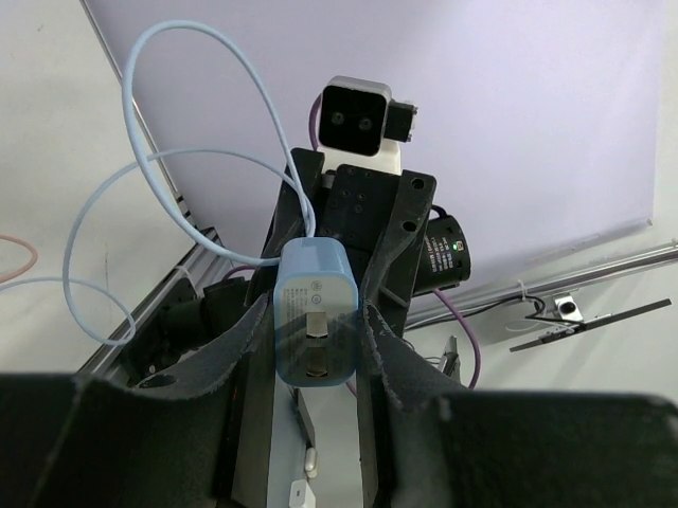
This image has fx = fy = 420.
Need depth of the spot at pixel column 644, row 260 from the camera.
77 centimetres
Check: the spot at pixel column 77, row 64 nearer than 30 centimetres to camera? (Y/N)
N
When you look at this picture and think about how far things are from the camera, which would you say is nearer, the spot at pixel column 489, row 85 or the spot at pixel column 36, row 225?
The spot at pixel column 36, row 225
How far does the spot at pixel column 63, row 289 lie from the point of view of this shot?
41 centimetres
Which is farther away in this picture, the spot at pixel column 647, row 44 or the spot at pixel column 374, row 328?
The spot at pixel column 647, row 44
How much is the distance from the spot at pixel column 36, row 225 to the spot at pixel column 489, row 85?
66 centimetres
